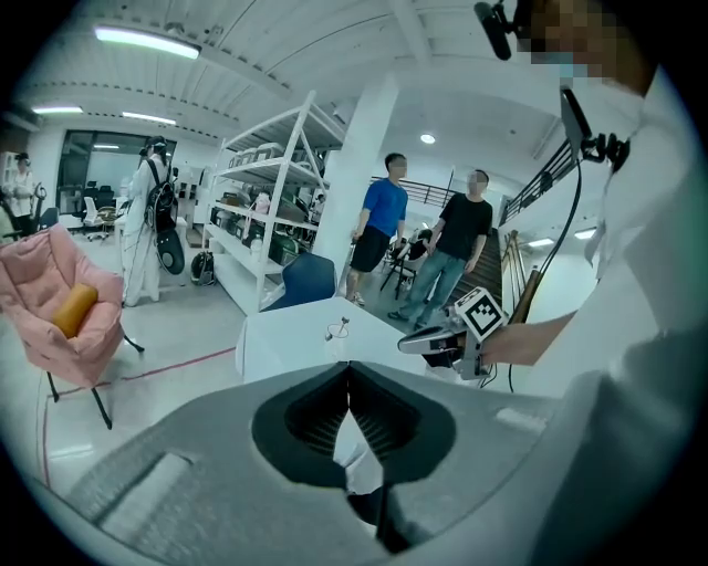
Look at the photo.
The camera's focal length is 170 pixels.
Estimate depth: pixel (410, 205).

579.5cm.

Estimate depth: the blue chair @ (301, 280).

127.0cm.

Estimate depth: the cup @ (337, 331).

57.9cm.

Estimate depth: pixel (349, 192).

129.5cm.

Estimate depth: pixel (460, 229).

148.0cm.

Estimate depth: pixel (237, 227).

179.5cm.

